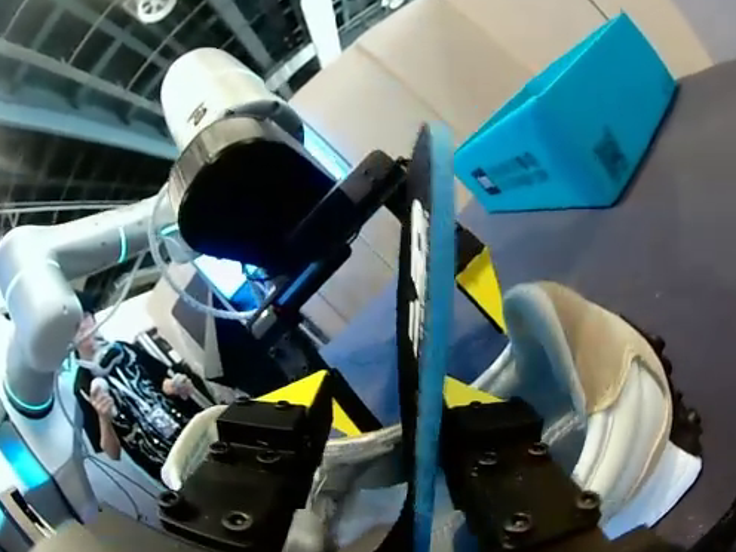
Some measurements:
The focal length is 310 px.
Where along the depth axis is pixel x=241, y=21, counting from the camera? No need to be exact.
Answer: roughly 140 inches
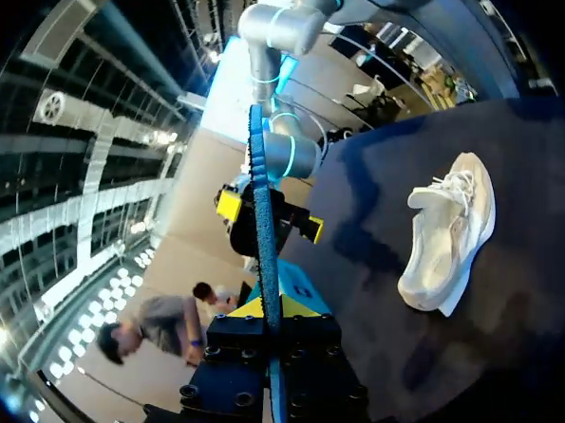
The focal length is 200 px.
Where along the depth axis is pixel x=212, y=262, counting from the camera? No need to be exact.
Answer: roughly 104 inches
